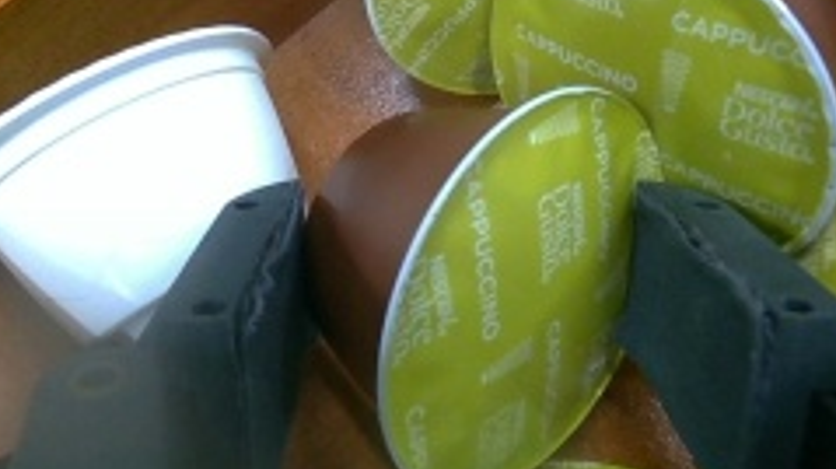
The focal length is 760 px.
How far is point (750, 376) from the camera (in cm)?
6.7
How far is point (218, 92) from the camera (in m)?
0.10
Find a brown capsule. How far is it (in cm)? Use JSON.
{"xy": [487, 285], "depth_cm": 7.9}
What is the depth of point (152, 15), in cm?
11.6
